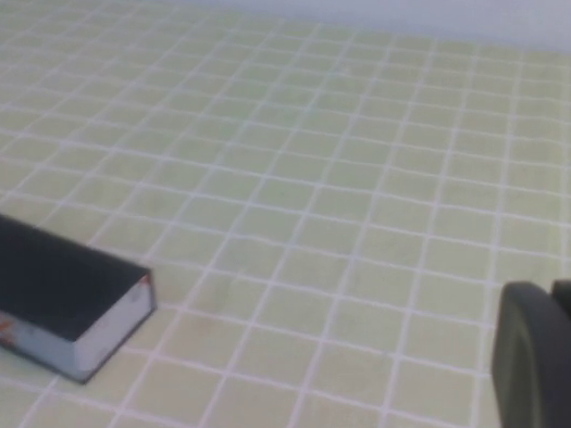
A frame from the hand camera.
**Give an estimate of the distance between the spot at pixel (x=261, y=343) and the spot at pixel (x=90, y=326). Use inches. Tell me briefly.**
Approximately 4.1 in.

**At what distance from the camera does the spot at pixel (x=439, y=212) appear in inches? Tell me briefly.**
Looks like 20.0 in.

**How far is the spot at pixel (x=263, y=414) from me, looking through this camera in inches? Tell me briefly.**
Approximately 14.8 in.

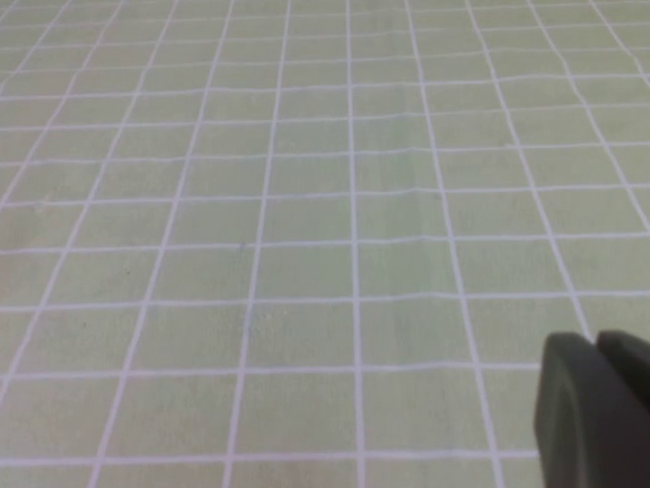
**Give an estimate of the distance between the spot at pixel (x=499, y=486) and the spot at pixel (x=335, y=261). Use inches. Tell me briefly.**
Approximately 5.2 in.

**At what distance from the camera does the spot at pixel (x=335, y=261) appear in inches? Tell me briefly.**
Looks like 13.0 in.

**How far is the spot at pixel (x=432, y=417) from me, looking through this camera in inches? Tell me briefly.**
Approximately 10.3 in.

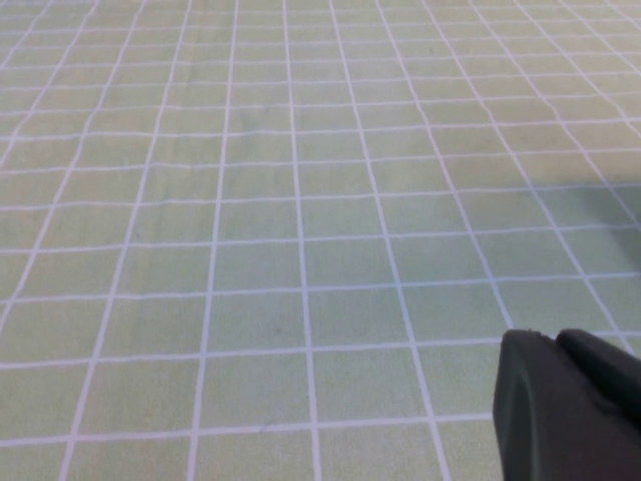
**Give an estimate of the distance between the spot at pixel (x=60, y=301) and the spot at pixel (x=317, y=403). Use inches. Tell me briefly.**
Approximately 5.6 in.

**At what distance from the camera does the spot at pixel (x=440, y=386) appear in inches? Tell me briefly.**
Looks like 10.3 in.

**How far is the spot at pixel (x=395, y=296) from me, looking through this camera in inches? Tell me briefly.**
Approximately 11.9 in.

